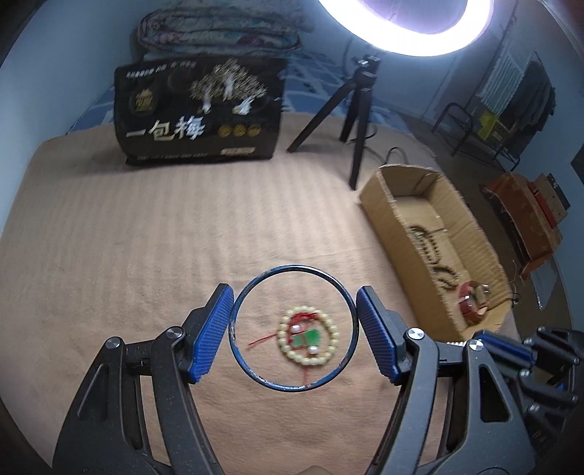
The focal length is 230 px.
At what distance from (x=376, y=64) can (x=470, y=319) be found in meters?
0.380

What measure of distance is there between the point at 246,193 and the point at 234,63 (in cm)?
17.3

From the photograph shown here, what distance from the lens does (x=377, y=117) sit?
57.0cm

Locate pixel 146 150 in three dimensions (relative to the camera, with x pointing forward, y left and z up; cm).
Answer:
(25.0, 20.4, 11.1)

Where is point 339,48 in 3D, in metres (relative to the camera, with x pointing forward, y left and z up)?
(1.154, -0.320, 1.255)

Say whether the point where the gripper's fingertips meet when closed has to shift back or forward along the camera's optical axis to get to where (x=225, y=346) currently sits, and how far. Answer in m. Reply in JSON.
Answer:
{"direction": "forward", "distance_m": 0.048}

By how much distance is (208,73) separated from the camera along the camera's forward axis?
0.214 m

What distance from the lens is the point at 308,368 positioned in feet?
0.601

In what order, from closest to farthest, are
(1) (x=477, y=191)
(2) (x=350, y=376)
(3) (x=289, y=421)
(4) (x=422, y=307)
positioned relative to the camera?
(3) (x=289, y=421) < (2) (x=350, y=376) < (4) (x=422, y=307) < (1) (x=477, y=191)

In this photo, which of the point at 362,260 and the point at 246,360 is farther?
the point at 362,260

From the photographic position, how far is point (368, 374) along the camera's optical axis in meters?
0.186

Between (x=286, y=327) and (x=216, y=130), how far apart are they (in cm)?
25.4

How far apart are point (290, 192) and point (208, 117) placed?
0.499 ft

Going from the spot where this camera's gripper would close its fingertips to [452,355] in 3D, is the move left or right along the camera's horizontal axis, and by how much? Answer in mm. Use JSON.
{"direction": "right", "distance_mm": 62}

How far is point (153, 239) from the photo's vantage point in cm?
21.9

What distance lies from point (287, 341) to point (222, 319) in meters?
0.118

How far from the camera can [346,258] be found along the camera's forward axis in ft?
0.857

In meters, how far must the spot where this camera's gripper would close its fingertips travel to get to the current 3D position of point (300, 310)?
0.095

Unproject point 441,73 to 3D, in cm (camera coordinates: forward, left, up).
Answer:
(127.0, -130.0, 136.9)

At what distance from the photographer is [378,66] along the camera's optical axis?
23.4 cm

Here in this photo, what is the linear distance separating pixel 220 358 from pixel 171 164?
0.263m

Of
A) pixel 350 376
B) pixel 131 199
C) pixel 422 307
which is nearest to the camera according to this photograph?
pixel 350 376

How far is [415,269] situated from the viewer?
0.219m

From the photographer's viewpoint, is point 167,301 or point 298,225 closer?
point 167,301

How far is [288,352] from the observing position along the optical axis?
0.187 m

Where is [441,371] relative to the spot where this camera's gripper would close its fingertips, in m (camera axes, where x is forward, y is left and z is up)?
(-0.072, -0.056, -0.018)

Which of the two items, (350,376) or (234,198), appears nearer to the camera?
(350,376)
